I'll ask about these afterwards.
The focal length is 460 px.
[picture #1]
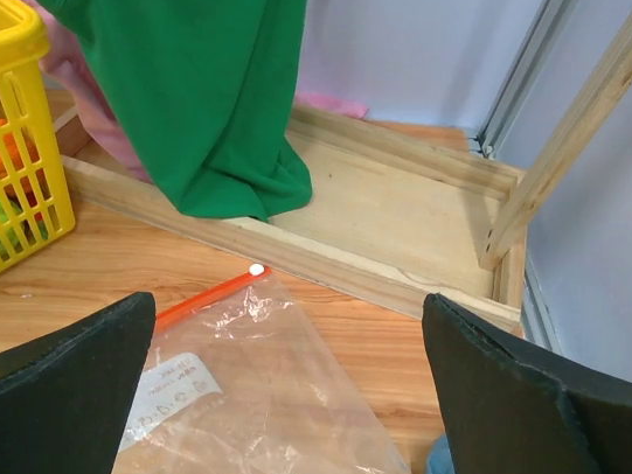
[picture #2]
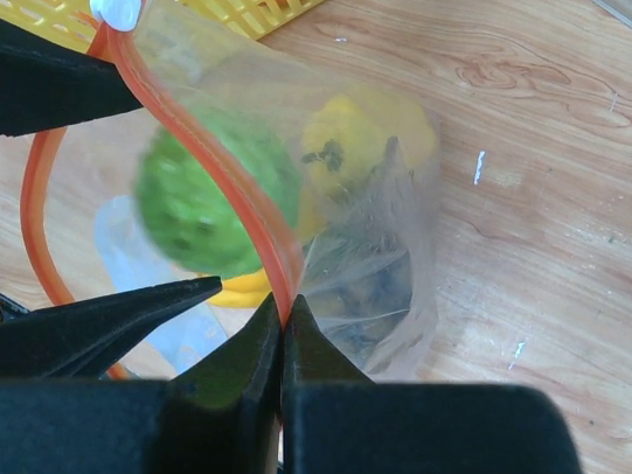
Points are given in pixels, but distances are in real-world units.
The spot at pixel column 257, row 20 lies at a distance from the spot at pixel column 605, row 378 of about 37.7 cm.
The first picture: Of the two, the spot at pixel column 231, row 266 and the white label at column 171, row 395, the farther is the spot at pixel column 231, row 266.
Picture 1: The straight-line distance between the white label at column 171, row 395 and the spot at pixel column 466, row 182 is 44.9 cm.
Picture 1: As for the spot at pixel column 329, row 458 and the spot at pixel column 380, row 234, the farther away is the spot at pixel column 380, row 234.
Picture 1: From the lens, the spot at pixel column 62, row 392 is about 9.3 cm away.
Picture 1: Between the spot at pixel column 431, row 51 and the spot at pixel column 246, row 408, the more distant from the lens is the spot at pixel column 431, row 51.
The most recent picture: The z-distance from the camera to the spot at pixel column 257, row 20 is 35.5 cm.
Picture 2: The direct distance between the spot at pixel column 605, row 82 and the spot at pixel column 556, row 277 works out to 14.8 cm.
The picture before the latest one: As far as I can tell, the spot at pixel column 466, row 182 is 61.5 cm from the camera.
